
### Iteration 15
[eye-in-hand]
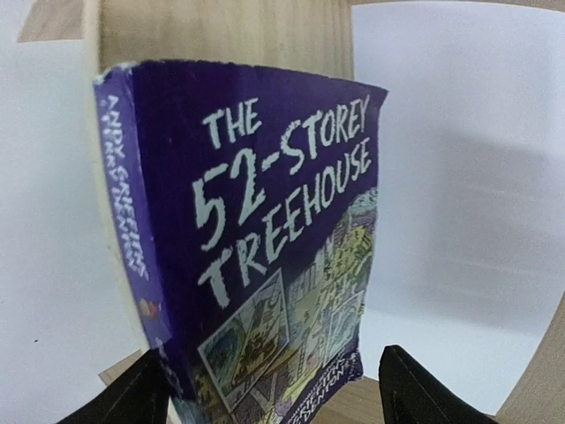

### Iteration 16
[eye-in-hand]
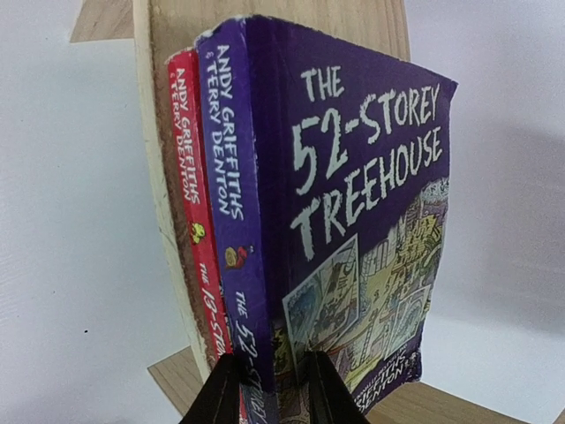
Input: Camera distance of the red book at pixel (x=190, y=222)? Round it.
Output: 9 cm.
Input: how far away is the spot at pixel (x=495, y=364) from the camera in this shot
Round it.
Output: 35 cm.
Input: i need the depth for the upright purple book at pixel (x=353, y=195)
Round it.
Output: 9 cm.
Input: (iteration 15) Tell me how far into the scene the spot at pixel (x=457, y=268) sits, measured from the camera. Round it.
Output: 37 cm.
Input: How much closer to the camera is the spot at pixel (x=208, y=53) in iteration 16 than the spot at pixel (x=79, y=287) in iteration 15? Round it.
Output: 21 cm.
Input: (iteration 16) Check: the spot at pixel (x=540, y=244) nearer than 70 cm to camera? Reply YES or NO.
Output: YES.
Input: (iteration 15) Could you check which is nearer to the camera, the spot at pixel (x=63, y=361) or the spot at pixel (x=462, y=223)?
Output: The spot at pixel (x=63, y=361).
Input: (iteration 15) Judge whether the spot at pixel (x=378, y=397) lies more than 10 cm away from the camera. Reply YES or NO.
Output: YES.
